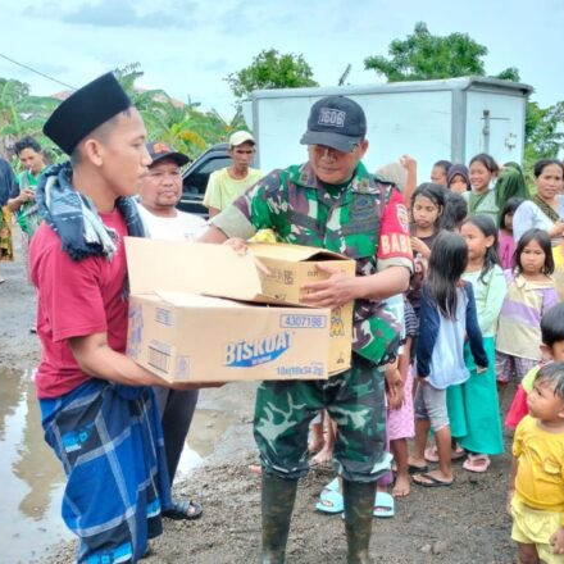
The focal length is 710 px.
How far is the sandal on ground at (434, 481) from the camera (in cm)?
402.3
